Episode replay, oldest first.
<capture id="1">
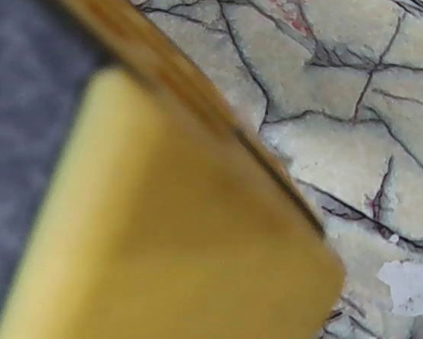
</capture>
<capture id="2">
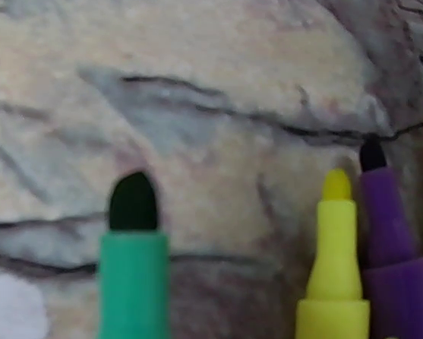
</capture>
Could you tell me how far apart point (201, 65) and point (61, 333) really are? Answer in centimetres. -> 6.5 cm
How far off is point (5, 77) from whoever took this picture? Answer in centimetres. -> 10.8 cm
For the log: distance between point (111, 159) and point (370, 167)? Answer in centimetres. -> 5.4 cm
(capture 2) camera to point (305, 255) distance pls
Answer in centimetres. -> 10.6 cm
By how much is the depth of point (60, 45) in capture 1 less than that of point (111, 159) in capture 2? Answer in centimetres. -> 7.5 cm
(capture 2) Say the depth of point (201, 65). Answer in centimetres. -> 11.3 cm
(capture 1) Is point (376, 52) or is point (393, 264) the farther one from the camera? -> Point (376, 52)
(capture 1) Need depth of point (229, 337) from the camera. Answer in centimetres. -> 4.9 cm
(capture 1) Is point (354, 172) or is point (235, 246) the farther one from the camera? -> Point (354, 172)
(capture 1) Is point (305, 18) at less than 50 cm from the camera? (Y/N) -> Y
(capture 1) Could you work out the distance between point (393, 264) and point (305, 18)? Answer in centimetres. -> 13.9 cm
